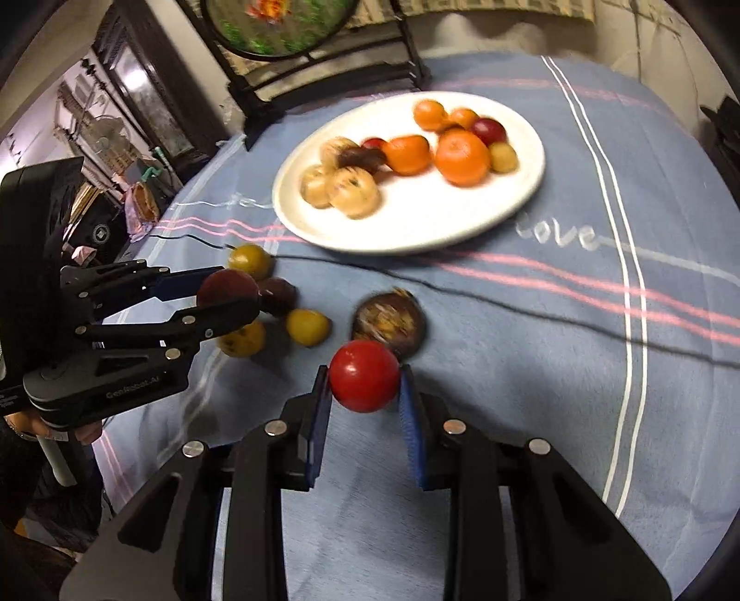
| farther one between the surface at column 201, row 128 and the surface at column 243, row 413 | The surface at column 201, row 128. |
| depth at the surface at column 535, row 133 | 184 millimetres. |
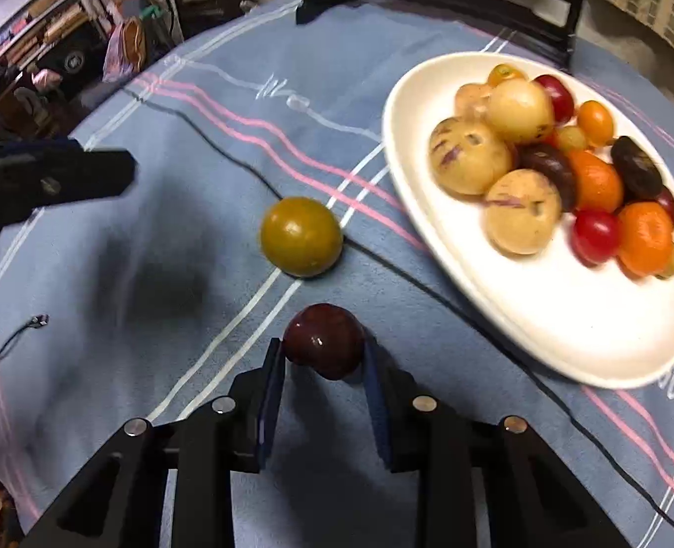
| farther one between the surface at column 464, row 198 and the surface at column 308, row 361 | The surface at column 464, row 198. |
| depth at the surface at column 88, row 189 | 76 millimetres. |
